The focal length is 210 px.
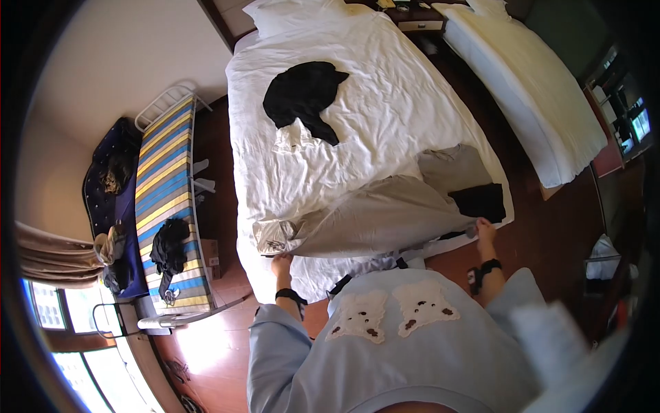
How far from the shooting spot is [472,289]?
0.410 m

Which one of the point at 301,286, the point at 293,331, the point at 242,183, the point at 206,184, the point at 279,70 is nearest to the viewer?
the point at 293,331

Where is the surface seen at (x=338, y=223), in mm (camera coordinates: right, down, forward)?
(4, 64, 661)

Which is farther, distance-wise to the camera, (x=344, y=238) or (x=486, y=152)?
(x=486, y=152)

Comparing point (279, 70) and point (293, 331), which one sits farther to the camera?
point (279, 70)

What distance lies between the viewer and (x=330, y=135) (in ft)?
2.927

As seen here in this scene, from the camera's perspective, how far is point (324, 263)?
2.499 feet

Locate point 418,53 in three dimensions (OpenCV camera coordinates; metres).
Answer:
(0.495, -0.898, 0.962)

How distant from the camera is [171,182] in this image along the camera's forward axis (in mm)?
1167

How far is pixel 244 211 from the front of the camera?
87.1 cm

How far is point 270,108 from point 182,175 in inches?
32.67

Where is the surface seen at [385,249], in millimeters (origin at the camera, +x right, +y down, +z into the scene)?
(149, 142, 628)

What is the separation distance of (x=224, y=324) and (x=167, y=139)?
1.710 metres

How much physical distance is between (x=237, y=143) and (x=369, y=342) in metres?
1.031

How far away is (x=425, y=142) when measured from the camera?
831 millimetres

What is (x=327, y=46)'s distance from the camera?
3.408 ft

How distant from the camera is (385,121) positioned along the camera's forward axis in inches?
35.11

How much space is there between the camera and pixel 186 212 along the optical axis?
110.7cm

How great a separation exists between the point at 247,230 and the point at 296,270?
11.09 inches

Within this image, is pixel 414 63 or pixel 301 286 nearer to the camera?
pixel 301 286

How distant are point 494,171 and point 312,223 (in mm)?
783

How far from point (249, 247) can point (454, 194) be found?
1176mm

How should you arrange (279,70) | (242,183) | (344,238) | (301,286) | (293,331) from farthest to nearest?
(279,70) > (242,183) > (301,286) > (344,238) > (293,331)
